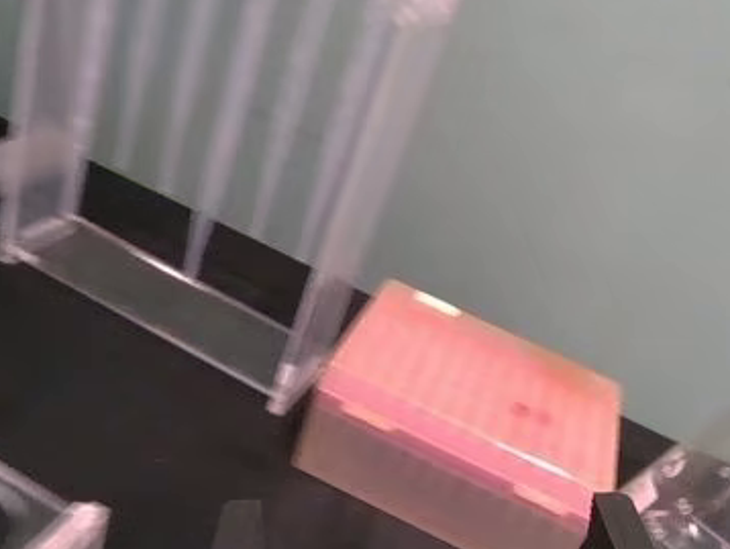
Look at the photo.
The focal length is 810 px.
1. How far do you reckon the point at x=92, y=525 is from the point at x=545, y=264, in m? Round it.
about 0.62 meters
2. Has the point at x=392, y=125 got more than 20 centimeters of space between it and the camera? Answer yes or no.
yes
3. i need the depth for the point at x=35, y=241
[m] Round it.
about 0.39 meters
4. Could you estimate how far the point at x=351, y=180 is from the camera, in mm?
about 298 millimeters
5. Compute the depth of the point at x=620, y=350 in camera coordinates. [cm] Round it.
about 76 centimeters
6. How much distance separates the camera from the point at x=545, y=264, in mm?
about 745 millimeters
